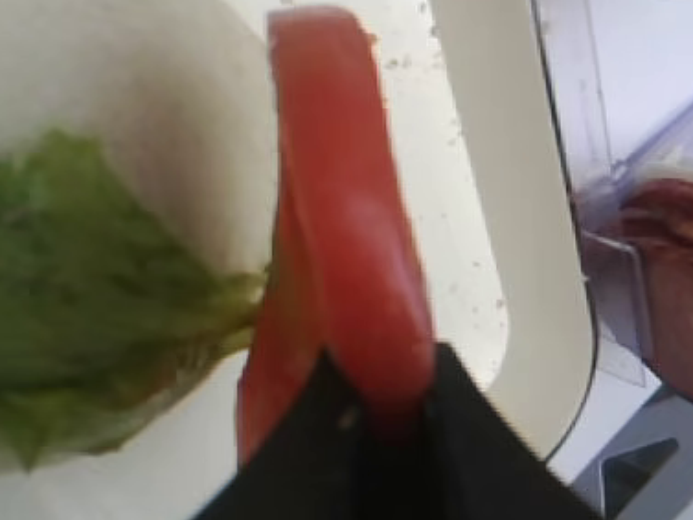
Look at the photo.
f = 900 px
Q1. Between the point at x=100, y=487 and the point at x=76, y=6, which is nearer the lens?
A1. The point at x=76, y=6

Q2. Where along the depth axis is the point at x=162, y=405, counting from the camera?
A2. 6.1 inches

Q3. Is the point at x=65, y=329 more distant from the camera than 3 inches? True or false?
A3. True

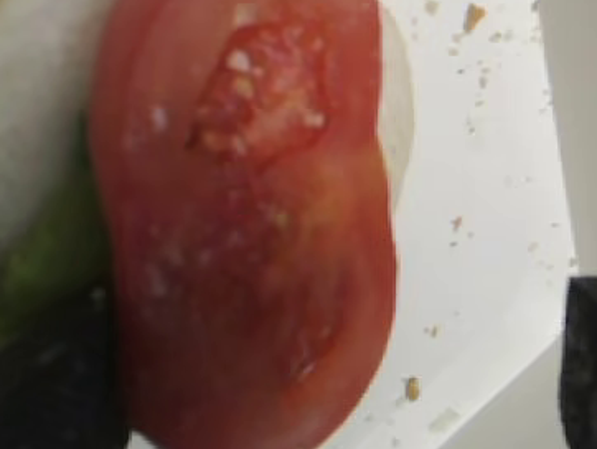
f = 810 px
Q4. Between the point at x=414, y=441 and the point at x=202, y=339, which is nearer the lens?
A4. The point at x=202, y=339

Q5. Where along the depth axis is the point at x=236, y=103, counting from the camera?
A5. 4.9 inches

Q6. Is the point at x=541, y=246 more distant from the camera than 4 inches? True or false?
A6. True

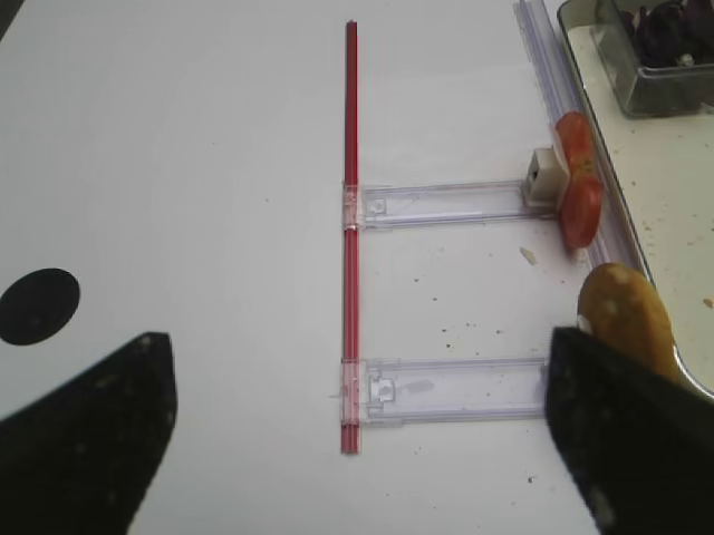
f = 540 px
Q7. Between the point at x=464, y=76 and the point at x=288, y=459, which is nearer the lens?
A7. The point at x=288, y=459

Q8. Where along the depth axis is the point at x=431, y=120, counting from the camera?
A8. 17.9 inches

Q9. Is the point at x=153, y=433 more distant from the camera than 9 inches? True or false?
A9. False

